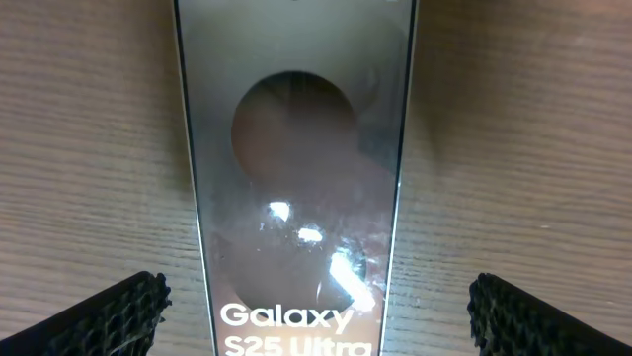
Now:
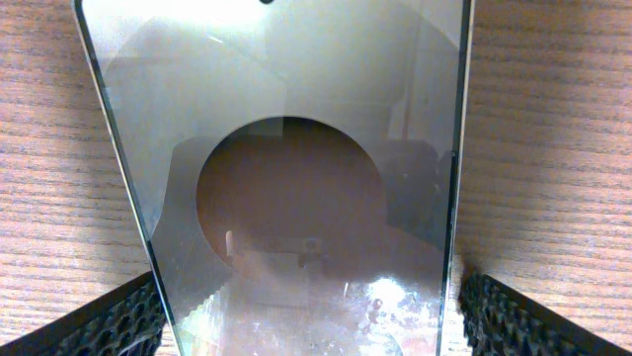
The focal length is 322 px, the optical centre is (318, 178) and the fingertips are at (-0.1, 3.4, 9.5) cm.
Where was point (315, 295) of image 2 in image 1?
[306, 203]
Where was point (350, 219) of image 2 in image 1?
[335, 149]
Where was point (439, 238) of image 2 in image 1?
[393, 167]
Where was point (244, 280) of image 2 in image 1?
[257, 186]
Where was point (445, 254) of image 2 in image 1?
[396, 178]
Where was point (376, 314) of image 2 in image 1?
[347, 221]
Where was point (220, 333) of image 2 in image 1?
[234, 232]
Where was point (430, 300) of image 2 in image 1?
[385, 211]
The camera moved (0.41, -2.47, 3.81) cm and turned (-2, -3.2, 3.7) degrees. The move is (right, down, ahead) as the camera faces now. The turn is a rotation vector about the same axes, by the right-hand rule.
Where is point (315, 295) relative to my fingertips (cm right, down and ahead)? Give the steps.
Same point in image 1: (306, 203)
Lens distortion: small
With the camera's turn undone = (306, 203) rotated by (2, 3.2, -3.7) degrees = (325, 192)
Parallax in y = 192 - 295 = -103 px
Pixels from centre = 192 - 178 = 14 px
Depth = (focal length * move down - pixels from centre * move ahead) / parallax = (322 * (-2.47) - 14 * 3.81) / (-103) = (-795.34 - 53.34) / (-103) = -848.68 / (-103) = 8.2 cm
Right of the camera = (x - centre x) * depth / focal length = (315 - 318) * 8.2 / 322 = -0.1 cm
Down from the camera = (y - centre y) * depth / focal length = (295 - 178) * 8.2 / 322 = 3.0 cm
Offset = (right, down, depth) - fingertips = (-0.1, 3.0, 8.2) - (-0.1, 3.4, 9.5) = (0.0, -0.4, -1.3) cm
If I closed now, would that point be between the fingertips? yes
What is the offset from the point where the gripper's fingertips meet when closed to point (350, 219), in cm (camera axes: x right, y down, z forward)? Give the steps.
Same point in image 1: (335, 149)
Lens distortion: small
With the camera's turn undone = (335, 149) rotated by (2, 3.2, -3.7) degrees = (351, 136)
Parallax in y = 136 - 219 = -83 px
Pixels from centre = 136 - 178 = -42 px
Depth = (focal length * move down - pixels from centre * move ahead) / parallax = (322 * (-2.47) - (-42) * 3.81) / (-83) = (-795.34 - (-160.02)) / (-83) = -635.32 / (-83) = 7.7 cm
Right of the camera = (x - centre x) * depth / focal length = (350 - 318) * 7.7 / 322 = 0.8 cm
Down from the camera = (y - centre y) * depth / focal length = (219 - 178) * 7.7 / 322 = 1.0 cm
Offset = (right, down, depth) - fingertips = (0.8, 1.0, 7.7) - (-0.1, 3.4, 9.5) = (0.9, -2.4, -1.8) cm
If I closed now, would that point be between the fingertips? no
